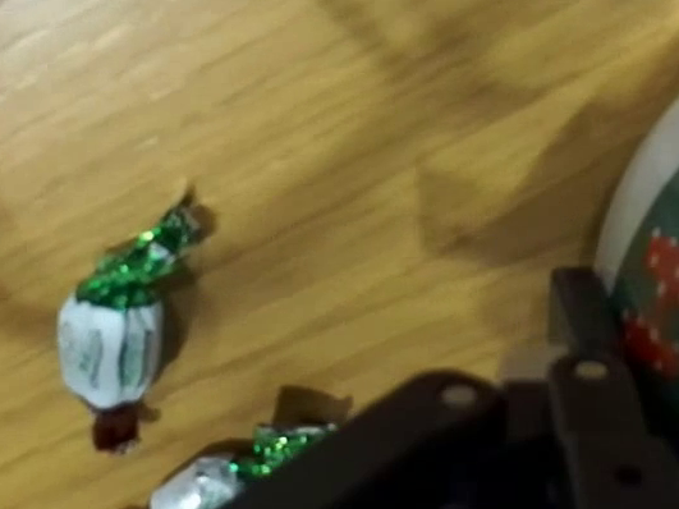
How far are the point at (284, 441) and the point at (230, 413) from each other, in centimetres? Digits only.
1.3

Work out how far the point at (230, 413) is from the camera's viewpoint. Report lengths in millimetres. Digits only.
208

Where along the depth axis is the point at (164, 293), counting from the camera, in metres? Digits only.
0.194

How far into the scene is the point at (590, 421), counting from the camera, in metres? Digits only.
0.112

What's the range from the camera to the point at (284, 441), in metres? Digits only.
0.207

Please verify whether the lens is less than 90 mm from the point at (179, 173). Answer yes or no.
No

